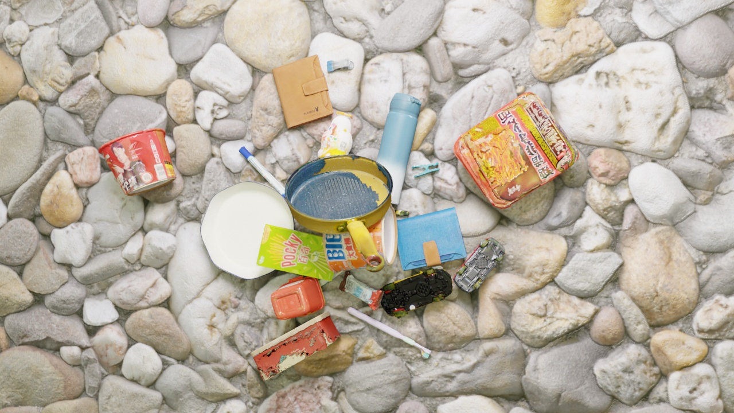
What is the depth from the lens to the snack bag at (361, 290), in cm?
106.6
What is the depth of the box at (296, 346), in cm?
106.7
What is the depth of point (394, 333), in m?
1.062
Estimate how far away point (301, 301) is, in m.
1.029
